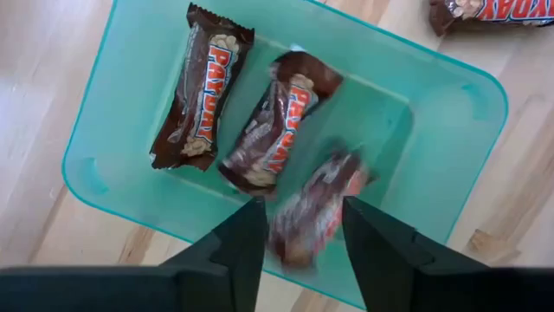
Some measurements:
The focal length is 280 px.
the bin located at <450, 130> approach depth from fingertips: 9.9 centimetres.
L/R of the bin located at <450, 130> w.r.t. gripper: Right.
